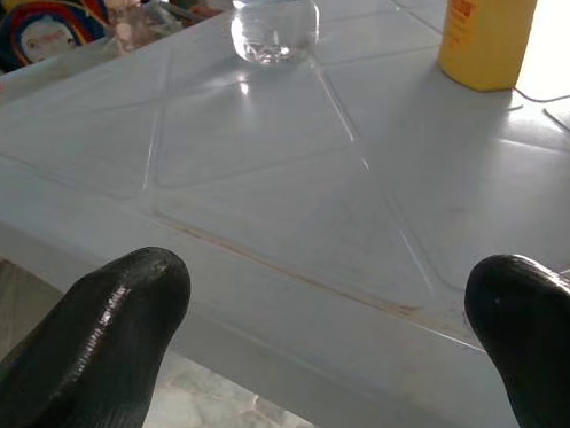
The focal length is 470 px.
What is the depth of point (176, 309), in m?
0.10
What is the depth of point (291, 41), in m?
0.34
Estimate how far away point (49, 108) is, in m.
0.30
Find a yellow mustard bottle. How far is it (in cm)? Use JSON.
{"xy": [491, 7], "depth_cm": 26.2}
